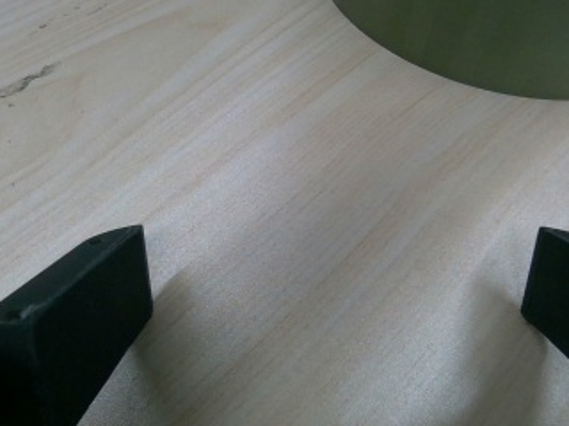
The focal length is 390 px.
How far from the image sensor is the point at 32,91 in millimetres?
132

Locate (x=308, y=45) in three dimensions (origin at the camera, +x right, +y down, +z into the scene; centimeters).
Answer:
(0.9, -6.1, 13.8)

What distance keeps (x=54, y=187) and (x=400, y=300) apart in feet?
0.336

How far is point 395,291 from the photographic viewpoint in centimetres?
9.7

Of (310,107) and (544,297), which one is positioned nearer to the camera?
(544,297)

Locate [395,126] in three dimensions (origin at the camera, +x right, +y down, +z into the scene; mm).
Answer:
(35, -27, 120)

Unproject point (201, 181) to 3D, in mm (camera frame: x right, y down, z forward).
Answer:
(-24, -9, 113)

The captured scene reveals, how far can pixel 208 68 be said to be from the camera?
5.28 inches

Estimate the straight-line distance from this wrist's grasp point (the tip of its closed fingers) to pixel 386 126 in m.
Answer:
0.039

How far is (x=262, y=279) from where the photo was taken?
99 millimetres

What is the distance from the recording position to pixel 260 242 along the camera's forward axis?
104 millimetres

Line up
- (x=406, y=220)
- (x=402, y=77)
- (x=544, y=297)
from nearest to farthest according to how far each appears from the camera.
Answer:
(x=544, y=297), (x=406, y=220), (x=402, y=77)

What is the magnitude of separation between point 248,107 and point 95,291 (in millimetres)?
79

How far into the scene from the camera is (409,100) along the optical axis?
125 millimetres

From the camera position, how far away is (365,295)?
97mm

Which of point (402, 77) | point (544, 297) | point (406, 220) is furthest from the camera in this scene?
point (402, 77)

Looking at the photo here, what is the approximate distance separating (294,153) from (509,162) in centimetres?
6.5

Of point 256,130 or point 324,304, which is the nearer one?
point 324,304

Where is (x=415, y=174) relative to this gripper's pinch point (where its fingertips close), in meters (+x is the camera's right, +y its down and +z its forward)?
(0.023, -0.018, 0.000)

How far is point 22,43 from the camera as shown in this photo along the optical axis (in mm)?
143

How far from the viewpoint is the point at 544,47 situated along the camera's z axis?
0.346 feet

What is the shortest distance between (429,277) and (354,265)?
1.9cm

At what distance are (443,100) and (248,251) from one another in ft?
0.266

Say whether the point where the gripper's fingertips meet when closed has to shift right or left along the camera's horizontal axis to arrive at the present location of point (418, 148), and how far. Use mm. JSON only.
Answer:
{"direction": "right", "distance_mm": 26}

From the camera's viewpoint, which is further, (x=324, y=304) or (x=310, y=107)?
(x=310, y=107)

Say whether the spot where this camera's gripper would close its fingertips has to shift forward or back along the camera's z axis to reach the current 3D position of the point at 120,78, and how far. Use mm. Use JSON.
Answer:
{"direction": "forward", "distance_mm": 21}

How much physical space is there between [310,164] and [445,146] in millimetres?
42
